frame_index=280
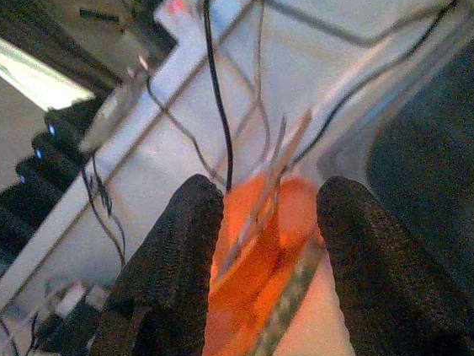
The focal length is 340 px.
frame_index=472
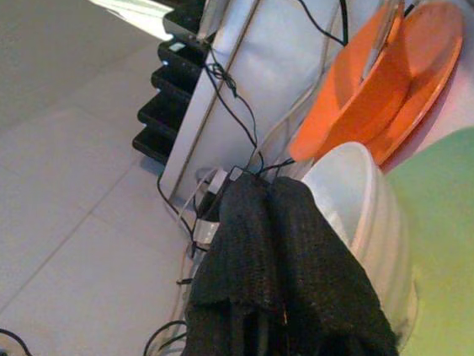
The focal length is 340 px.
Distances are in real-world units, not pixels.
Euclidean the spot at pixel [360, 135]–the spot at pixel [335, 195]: 12.4 centimetres
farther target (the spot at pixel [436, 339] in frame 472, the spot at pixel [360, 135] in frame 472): the spot at pixel [360, 135] in frame 472
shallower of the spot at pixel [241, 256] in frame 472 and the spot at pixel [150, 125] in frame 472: the spot at pixel [241, 256] in frame 472
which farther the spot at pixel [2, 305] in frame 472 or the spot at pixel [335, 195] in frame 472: the spot at pixel [2, 305] in frame 472
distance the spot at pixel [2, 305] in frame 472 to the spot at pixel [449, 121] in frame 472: 65.5 centimetres
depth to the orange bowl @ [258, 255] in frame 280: 30.4 centimetres
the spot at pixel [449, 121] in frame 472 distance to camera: 23.6 centimetres
